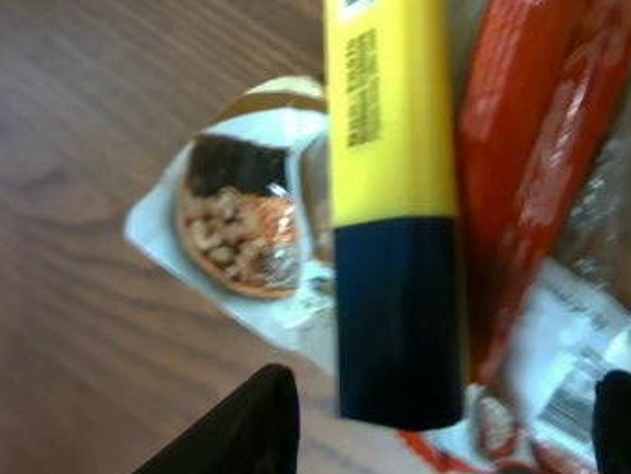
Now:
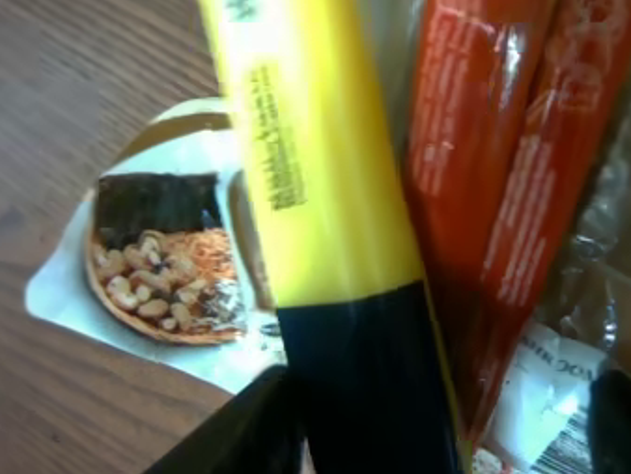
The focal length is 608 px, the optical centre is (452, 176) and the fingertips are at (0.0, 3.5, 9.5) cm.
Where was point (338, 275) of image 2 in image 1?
[396, 196]
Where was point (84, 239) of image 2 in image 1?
[179, 182]
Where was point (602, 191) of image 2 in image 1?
[613, 152]
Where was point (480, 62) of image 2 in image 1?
[530, 30]
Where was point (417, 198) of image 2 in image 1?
[462, 147]
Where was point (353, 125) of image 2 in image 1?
[427, 80]
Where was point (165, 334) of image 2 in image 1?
[227, 281]
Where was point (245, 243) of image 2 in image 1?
[310, 198]
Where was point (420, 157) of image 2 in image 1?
[472, 110]
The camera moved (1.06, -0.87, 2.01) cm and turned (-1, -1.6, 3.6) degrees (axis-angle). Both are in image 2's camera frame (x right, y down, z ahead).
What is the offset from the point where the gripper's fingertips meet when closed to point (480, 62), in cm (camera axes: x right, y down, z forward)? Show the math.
Same point in image 1: (530, 30)
Lens distortion: small
Without the rotation = (530, 30) rotated by (1, 1.6, -3.6) degrees = (538, 13)
Disparity in x = 538 - 480 = 58 px
Pixels from centre = 538 - 452 = 86 px
Depth = (focal length * move right - pixels from centre * move ahead) / disparity = (608 * 1.06 - 86 * 2.01) / 58 = (644.48 - 172.86) / 58 = 471.62 / 58 = 8.1 cm
Right of the camera = (x - centre x) * depth / focal length = (480 - 452) * 8.1 / 608 = 0.4 cm
Down from the camera = (y - centre y) * depth / focal length = (62 - 176) * 8.1 / 608 = -1.5 cm
From the fingertips = (right, down, depth) - fingertips = (0.4, -1.5, 8.1) - (0.0, 3.5, 9.5) = (0.4, -5.0, -1.4) cm
Between the fingers? no
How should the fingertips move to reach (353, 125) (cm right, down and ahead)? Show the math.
Same point in image 1: (427, 80)
Lens distortion: small
Without the rotation = (427, 80) rotated by (1, 1.6, -3.6) degrees = (438, 70)
Disparity in x = 438 - 353 = 85 px
Pixels from centre = 438 - 452 = -14 px
Depth = (focal length * move right - pixels from centre * move ahead) / disparity = (608 * 1.06 - (-14) * 2.01) / 85 = (644.48 - (-28.14)) / 85 = 672.62 / 85 = 7.9 cm
Right of the camera = (x - centre x) * depth / focal length = (353 - 452) * 7.9 / 608 = -1.3 cm
Down from the camera = (y - centre y) * depth / focal length = (125 - 176) * 7.9 / 608 = -0.7 cm
From the fingertips = (right, down, depth) - fingertips = (-1.3, -0.7, 7.9) - (0.0, 3.5, 9.5) = (-1.3, -4.2, -1.6) cm
Between the fingers? no
